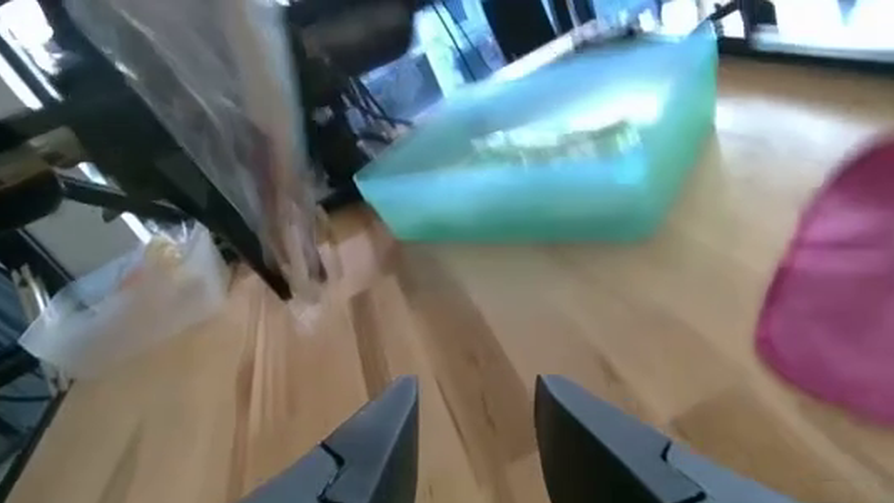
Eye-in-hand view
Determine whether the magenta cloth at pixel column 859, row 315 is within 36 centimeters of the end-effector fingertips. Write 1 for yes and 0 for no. 1
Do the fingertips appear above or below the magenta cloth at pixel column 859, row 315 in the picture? below
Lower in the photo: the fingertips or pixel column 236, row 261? the fingertips
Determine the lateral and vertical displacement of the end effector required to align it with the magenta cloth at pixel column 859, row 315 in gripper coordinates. 17.6 centimeters to the right; 3.3 centimeters down
